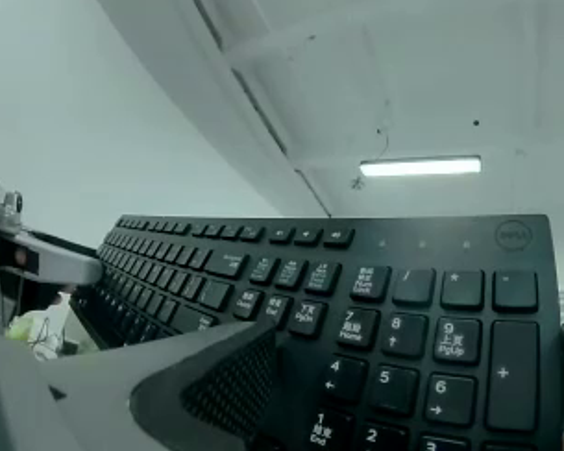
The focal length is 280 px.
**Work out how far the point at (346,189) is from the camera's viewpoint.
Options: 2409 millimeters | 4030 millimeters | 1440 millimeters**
4030 millimeters

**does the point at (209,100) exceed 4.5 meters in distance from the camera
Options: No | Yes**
No

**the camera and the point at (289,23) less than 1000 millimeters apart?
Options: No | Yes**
No

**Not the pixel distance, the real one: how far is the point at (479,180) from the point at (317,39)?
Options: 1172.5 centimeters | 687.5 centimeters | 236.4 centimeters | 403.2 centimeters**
236.4 centimeters

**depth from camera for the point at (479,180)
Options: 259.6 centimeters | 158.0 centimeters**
259.6 centimeters

